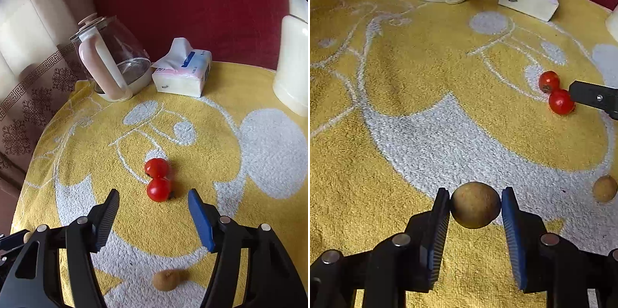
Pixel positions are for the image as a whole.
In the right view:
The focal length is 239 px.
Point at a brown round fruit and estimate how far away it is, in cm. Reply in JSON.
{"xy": [476, 205], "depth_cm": 11.3}
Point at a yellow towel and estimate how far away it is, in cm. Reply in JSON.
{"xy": [331, 180], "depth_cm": 17.1}
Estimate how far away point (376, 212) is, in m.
0.172
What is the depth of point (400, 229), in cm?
16.9
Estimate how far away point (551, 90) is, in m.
0.258
